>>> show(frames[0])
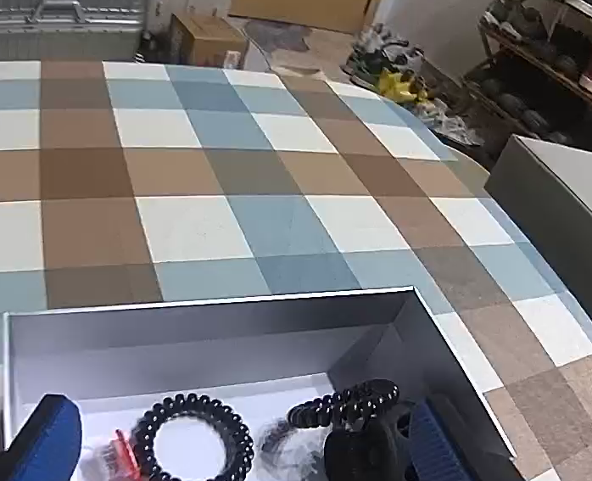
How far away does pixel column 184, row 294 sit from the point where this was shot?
282 millimetres
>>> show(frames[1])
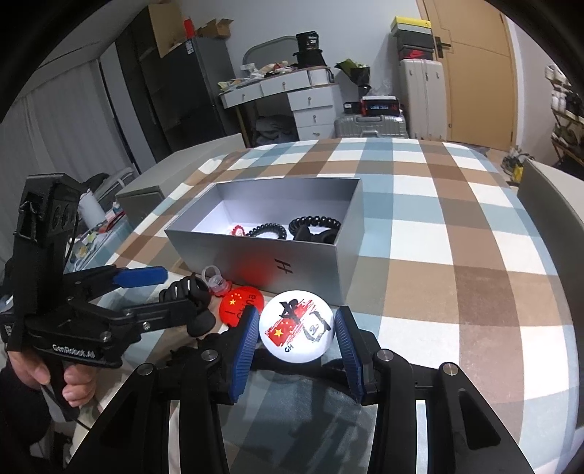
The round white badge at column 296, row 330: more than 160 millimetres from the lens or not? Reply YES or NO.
NO
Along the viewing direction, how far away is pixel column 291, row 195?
235 millimetres
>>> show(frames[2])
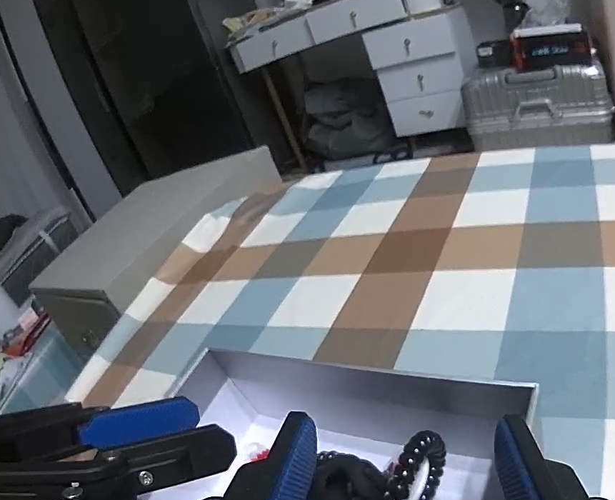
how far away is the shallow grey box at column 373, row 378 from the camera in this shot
181 millimetres
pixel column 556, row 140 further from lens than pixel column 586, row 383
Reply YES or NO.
YES
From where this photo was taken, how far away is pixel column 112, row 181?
2824 millimetres
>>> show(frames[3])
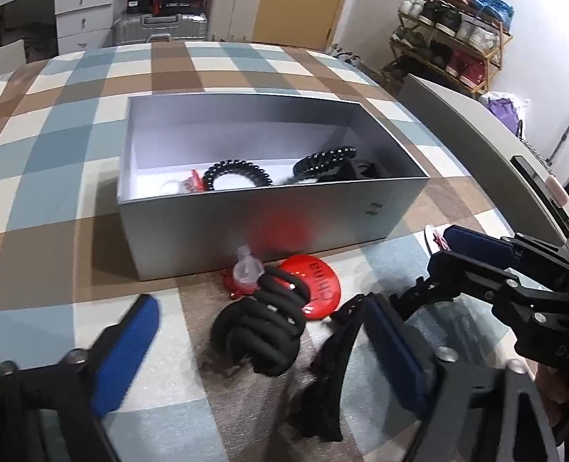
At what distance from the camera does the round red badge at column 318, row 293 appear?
163 millimetres
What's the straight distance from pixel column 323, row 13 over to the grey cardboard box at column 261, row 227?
2500 millimetres
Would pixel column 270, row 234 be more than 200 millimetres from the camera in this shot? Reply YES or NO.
NO
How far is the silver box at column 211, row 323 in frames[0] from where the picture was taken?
207 millimetres
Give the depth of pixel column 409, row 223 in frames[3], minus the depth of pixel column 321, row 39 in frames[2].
-1377 millimetres
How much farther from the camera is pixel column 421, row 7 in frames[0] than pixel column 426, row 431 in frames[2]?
2045 millimetres
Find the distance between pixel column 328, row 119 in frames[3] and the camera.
220 millimetres
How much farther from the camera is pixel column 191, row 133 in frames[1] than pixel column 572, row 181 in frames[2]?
1518 millimetres
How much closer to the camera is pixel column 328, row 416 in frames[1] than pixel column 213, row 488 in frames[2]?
111 millimetres
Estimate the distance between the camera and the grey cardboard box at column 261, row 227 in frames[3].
142 millimetres
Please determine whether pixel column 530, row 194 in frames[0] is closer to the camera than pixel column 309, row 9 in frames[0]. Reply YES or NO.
YES
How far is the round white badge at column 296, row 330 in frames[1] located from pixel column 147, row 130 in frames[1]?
3068 millimetres
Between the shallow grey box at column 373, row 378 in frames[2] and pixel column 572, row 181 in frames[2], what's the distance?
305 millimetres
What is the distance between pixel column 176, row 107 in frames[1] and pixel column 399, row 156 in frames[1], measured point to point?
2326 millimetres
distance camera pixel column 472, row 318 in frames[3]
187 millimetres
